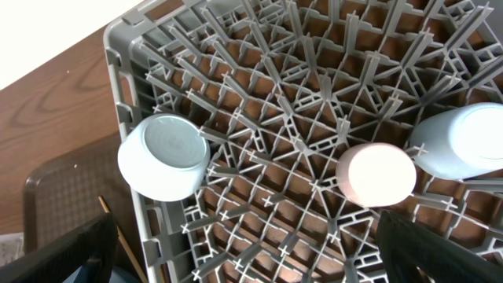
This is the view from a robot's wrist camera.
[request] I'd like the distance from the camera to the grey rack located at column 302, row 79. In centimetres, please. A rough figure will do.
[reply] 37 centimetres
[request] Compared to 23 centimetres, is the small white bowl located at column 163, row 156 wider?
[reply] No
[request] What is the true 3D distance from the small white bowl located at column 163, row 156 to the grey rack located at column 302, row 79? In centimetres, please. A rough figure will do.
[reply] 22 centimetres
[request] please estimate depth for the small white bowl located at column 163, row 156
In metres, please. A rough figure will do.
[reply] 0.29 metres
